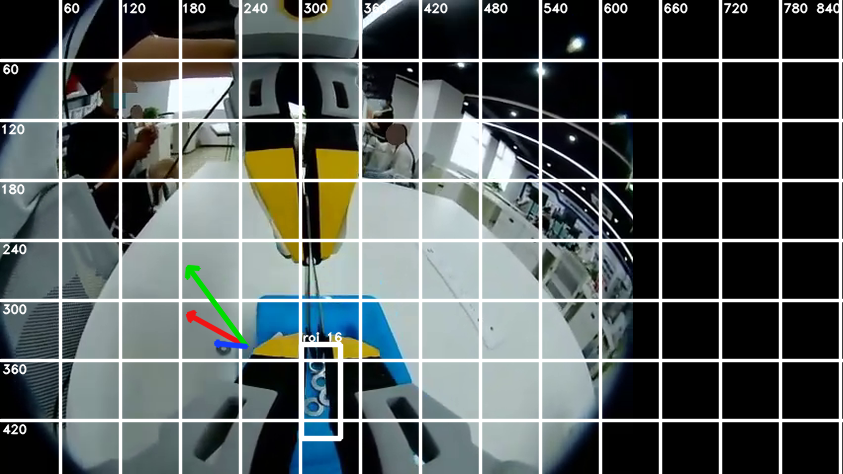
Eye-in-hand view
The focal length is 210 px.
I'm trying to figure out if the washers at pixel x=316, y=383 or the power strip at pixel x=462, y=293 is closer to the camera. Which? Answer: the washers
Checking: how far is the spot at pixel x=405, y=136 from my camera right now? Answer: about 189.6 centimeters
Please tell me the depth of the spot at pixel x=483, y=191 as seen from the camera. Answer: about 232.7 centimeters
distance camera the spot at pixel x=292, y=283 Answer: about 27.6 centimeters
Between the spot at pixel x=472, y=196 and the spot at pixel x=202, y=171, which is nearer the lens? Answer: the spot at pixel x=202, y=171
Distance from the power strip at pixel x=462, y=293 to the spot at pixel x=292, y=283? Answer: about 31.7 centimeters
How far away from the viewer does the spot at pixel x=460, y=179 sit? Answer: about 241.5 centimeters
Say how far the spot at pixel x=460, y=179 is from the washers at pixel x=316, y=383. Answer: about 321.0 centimeters
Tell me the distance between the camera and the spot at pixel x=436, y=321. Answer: about 25.9 centimeters
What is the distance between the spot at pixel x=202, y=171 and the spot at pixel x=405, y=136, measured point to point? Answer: about 207.1 centimeters
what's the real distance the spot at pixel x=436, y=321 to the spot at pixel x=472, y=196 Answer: about 293.4 centimeters
